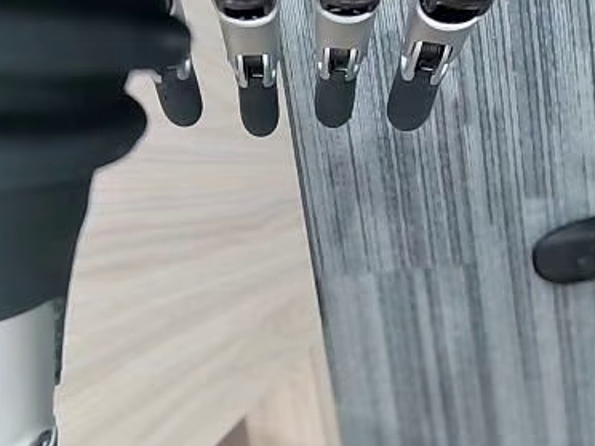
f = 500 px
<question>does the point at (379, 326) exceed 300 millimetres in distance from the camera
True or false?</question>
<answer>True.</answer>
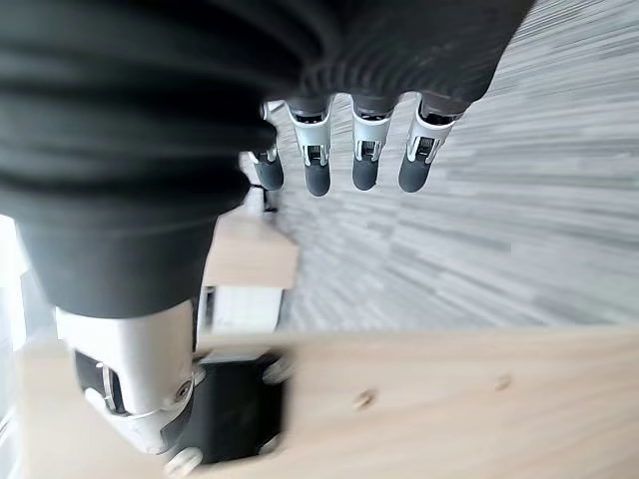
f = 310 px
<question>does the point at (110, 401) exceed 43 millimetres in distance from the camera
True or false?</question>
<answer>True.</answer>
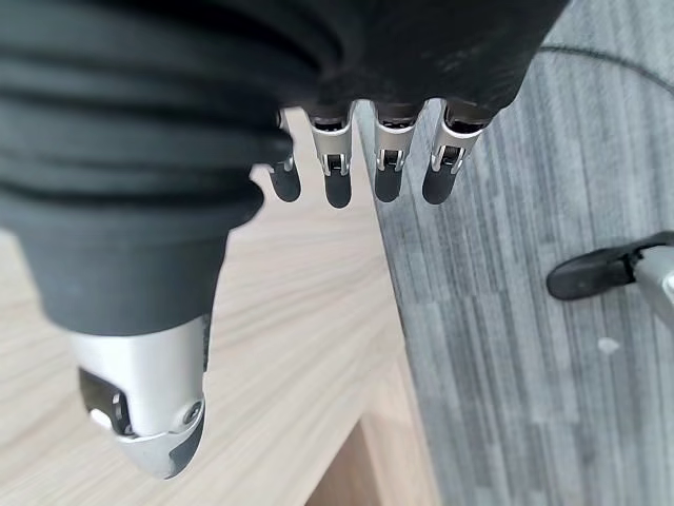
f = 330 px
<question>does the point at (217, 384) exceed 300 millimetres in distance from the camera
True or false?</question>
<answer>False.</answer>
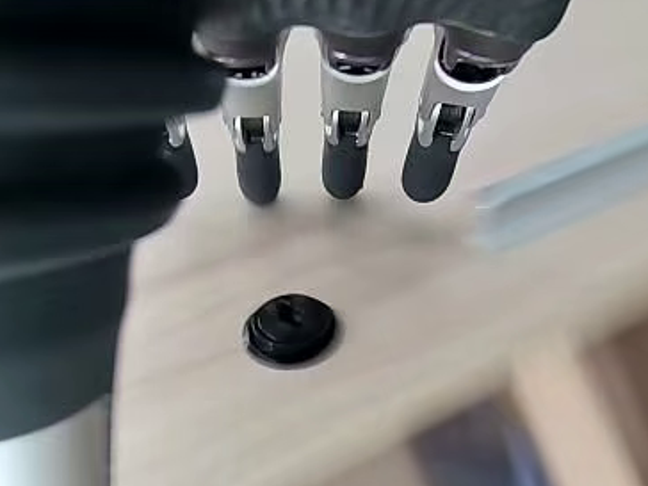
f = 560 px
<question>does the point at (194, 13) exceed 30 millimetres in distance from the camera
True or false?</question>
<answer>True.</answer>
